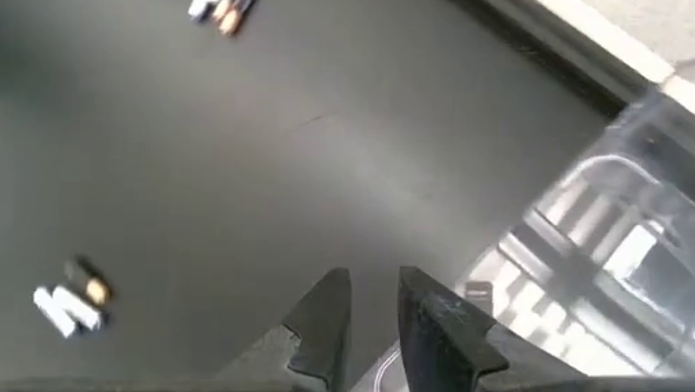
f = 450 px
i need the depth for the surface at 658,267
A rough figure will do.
Around 28 centimeters

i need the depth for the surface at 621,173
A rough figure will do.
Around 29 centimeters

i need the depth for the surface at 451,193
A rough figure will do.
Around 30 centimeters

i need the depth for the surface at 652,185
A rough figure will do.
Around 28 centimeters

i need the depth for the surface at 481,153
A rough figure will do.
Around 30 centimeters

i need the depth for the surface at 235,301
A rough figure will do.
Around 31 centimeters

